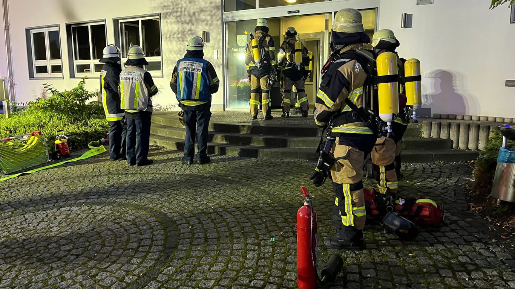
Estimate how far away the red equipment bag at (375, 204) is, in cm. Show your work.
Opposite edges: (372, 188), (375, 224)
True span ≈ 39.3 cm
Span in pixels = √((375 - 372)² + (224 - 188)²) = 36 px
Focal length ≈ 370 px
Depth = focal length · true span / span in pixels = 370 · 39.3 / 36 = 403.9 cm
